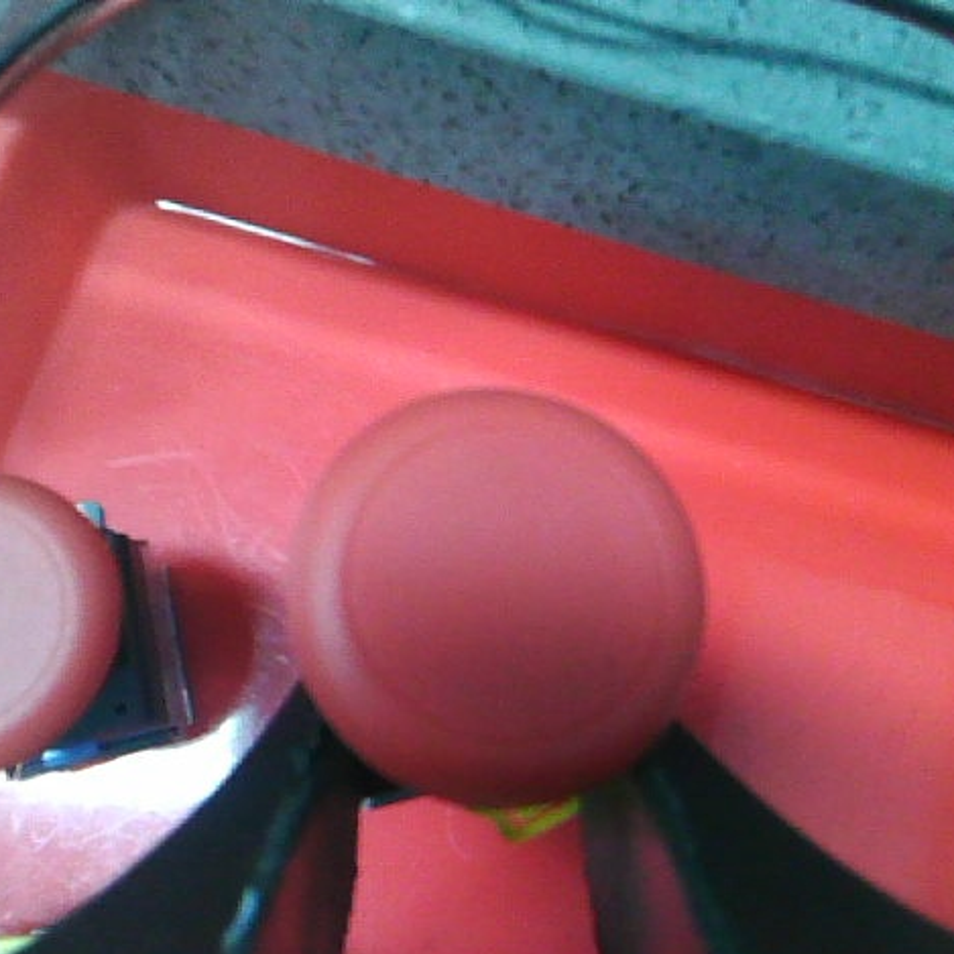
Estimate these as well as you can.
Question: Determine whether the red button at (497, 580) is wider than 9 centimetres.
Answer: no

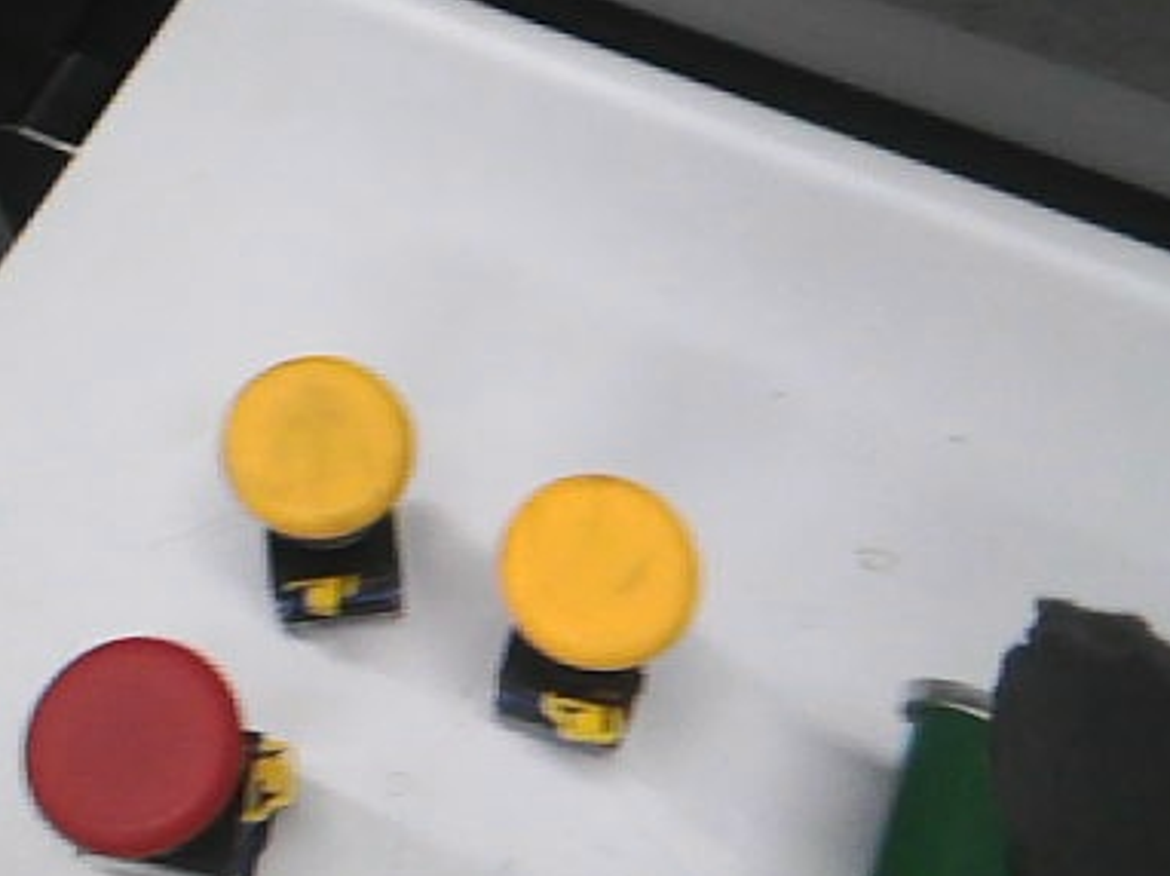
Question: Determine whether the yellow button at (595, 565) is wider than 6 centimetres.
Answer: no

